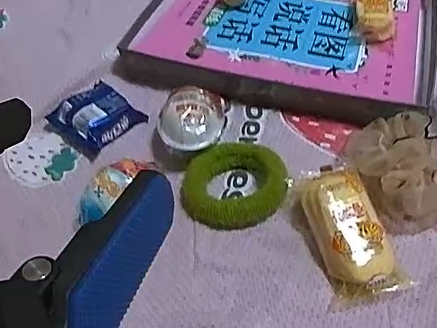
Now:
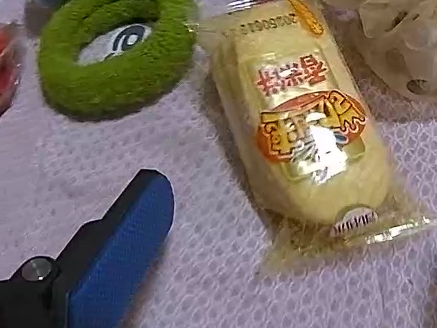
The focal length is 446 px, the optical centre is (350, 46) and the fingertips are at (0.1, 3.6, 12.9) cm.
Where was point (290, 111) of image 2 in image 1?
[348, 231]
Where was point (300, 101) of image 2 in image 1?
[353, 226]
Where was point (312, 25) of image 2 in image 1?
[356, 187]
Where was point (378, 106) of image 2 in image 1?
[388, 226]
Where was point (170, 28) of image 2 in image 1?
[275, 182]
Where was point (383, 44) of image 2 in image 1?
[392, 196]
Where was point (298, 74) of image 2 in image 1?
[351, 212]
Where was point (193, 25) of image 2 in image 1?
[288, 181]
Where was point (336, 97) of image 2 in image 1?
[369, 223]
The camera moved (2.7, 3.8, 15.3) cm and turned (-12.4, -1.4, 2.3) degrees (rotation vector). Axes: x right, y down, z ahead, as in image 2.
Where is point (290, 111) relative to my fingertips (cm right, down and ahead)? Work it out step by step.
Same point in image 1: (348, 231)
Lens distortion: large, but it mostly cancels out here
With the camera's turn undone = (348, 231) rotated by (12.4, 1.4, -2.3) degrees = (364, 125)
Parallax in x = 364 − 290 = 74 px
Pixels from centre = 364 − 350 = 14 px
Depth = (focal length × move right − pixels from centre × move ahead) / parallax = (446 × 2.7 − 14 × 15.3) / 74 = (1204.2 − 214.2) / 74 = 990 / 74 = 13.4 cm
Right of the camera = (x − centre x) × depth / focal length = (290 − 350) × 13.4 / 446 = -1.8 cm
Down from the camera = (y − centre y) × depth / focal length = (111 − 46) × 13.4 / 446 = 2.0 cm
Offset = (right, down, depth) − fingertips = (-1.8, 2.0, 13.4) − (0.1, 3.6, 12.9) = (-1.9, -1.6, 0.5) cm
If I closed now, would that point be between the fingertips? maybe
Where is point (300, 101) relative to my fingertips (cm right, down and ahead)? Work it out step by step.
Same point in image 1: (353, 226)
Lens distortion: large, but it mostly cancels out here
With the camera's turn undone = (353, 226) rotated by (12.4, 1.4, -2.3) degrees = (368, 121)
Parallax in x = 368 − 300 = 68 px
Pixels from centre = 368 − 350 = 18 px
Depth = (focal length × move right − pixels from centre × move ahead) / parallax = (446 × 2.7 − 18 × 15.3) / 68 = (1204.2 − 275.4) / 68 = 928.8 / 68 = 13.7 cm
Right of the camera = (x − centre x) × depth / focal length = (300 − 350) × 13.7 / 446 = -1.5 cm
Down from the camera = (y − centre y) × depth / focal length = (101 − 46) × 13.7 / 446 = 1.7 cm
Offset = (right, down, depth) − fingertips = (-1.5, 1.7, 13.7) − (0.1, 3.6, 12.9) = (-1.6, -1.9, 0.8) cm
If I closed now, would that point be between the fingertips? maybe
